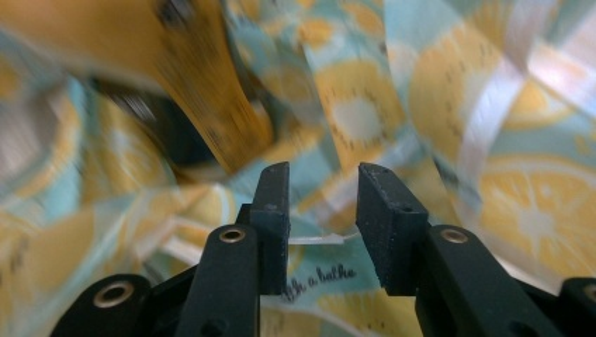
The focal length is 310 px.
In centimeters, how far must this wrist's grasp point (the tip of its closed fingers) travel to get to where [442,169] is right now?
4.1

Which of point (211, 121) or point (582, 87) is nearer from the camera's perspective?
point (582, 87)

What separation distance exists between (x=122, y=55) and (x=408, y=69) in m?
0.08

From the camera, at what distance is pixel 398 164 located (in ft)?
0.30

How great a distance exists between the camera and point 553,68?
7.6 cm

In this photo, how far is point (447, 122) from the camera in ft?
0.29

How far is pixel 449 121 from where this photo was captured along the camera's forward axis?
88 mm

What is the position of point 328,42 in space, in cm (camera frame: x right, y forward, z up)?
(1.2, 11.7, 4.8)

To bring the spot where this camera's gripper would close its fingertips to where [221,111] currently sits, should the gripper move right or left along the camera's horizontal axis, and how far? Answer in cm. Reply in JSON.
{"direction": "left", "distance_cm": 3.7}

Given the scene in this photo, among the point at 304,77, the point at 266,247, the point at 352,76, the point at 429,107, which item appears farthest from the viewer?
the point at 304,77

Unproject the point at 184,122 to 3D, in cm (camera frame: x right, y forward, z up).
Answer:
(-4.1, 11.1, 1.6)

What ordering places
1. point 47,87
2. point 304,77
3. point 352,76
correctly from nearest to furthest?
point 352,76, point 304,77, point 47,87

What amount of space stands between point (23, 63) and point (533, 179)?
10.24 inches

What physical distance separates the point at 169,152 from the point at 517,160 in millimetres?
130

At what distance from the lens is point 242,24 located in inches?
6.02

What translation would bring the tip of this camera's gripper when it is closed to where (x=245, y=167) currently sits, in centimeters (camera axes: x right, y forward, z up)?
(-3.3, 3.2, 0.7)

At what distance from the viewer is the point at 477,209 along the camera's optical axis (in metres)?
0.10

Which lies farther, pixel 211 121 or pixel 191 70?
pixel 211 121

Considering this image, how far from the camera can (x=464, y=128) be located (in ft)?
0.28

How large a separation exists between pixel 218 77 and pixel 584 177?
109 millimetres

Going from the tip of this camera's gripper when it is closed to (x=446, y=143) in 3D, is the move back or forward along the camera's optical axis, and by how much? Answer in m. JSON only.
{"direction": "back", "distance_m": 0.021}

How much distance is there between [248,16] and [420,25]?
3.93 inches

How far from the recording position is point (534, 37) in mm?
74

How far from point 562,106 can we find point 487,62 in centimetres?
2.1

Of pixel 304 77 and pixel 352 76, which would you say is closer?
pixel 352 76

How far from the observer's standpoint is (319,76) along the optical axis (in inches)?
4.57

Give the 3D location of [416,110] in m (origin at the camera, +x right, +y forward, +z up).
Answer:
(0.037, 0.094, 0.018)
